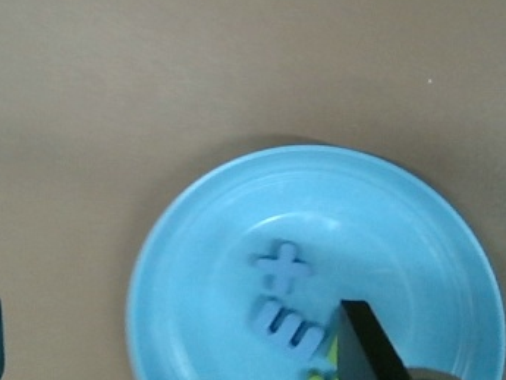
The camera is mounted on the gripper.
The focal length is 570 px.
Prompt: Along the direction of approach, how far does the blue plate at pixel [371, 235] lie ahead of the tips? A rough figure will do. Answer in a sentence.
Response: Looking down the gripper's axis, the fingertips are behind the blue plate at pixel [371, 235] by 15 cm.

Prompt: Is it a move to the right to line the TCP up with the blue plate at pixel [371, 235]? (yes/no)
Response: yes

